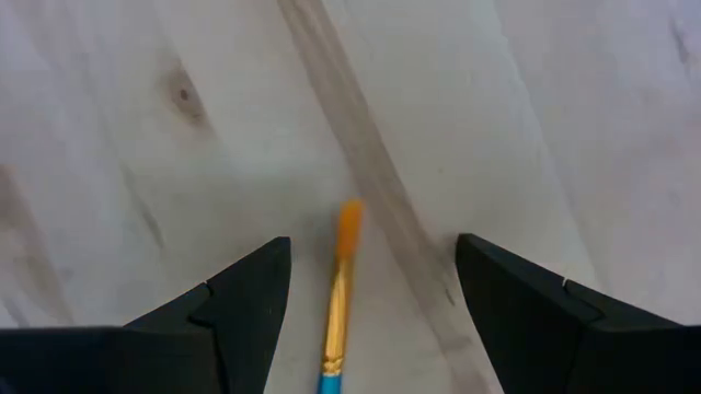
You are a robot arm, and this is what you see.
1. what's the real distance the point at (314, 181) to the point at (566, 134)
7.7 cm
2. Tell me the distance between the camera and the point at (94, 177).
11.0 cm
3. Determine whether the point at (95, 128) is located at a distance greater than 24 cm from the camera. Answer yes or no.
no
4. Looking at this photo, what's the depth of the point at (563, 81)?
10.4 cm
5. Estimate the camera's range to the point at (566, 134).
10.6 cm
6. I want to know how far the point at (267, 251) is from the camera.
9.3 cm
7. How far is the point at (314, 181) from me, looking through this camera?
10.9 cm
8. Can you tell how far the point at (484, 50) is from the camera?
10.3 cm
